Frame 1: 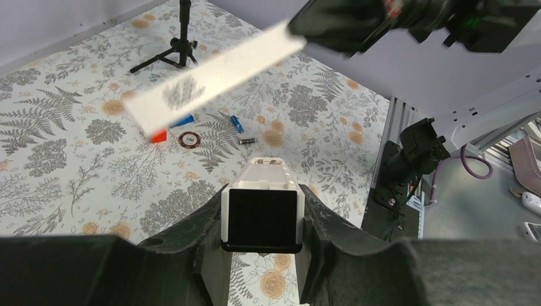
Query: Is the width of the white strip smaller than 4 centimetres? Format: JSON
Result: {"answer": true}
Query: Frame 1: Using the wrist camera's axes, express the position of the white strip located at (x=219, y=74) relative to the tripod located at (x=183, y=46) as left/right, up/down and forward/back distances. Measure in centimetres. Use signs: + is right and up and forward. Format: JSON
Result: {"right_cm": 14.7, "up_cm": -17.1, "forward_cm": -37.3}
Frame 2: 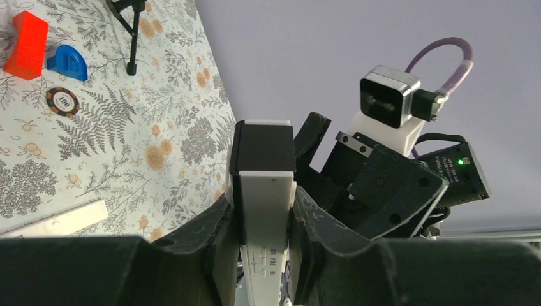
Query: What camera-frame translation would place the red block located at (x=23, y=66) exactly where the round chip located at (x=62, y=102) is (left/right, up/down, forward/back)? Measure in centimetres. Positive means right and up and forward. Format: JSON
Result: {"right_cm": 0.4, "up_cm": -3.0, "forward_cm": 5.4}
